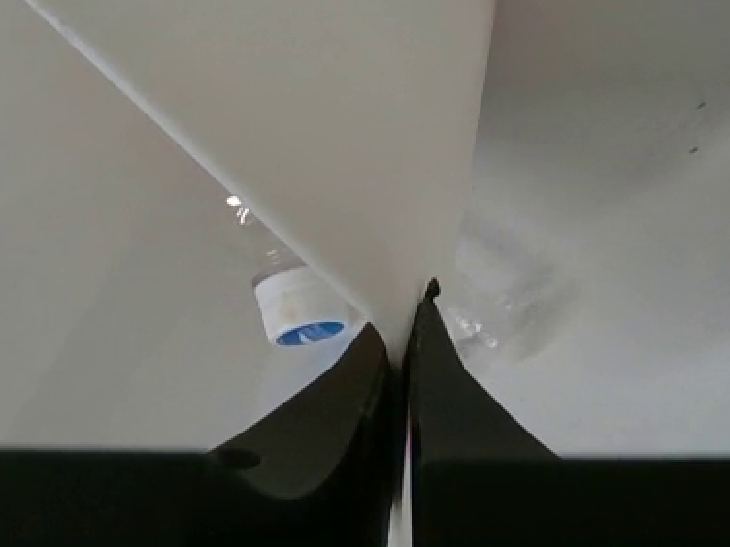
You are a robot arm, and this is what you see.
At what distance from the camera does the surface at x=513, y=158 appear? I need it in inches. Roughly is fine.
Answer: 15 inches.
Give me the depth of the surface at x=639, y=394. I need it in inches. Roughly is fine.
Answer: 16 inches.
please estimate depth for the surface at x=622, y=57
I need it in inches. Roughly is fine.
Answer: 13 inches.
